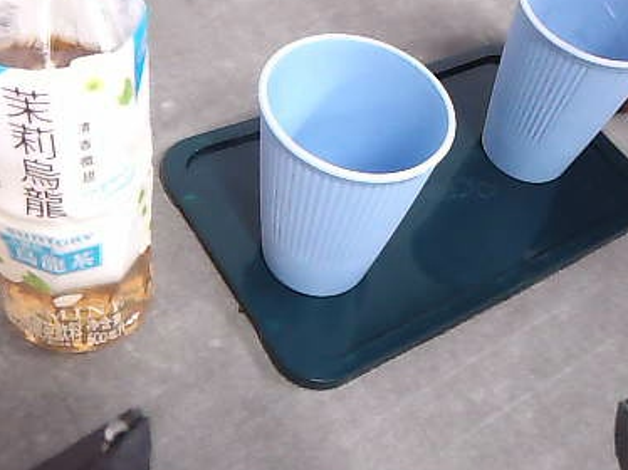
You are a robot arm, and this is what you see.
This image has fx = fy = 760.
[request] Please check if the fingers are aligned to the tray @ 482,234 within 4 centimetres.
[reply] Nope.
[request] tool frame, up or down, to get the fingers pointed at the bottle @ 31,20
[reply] Up.
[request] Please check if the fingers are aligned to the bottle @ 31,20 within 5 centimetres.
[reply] Nope.
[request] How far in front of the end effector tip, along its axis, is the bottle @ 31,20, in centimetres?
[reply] 11.9 centimetres.
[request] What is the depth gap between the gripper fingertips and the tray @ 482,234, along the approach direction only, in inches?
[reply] 12.0 inches.
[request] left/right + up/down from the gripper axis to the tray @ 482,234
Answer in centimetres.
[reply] Right 5.5 centimetres, then down 7.6 centimetres.
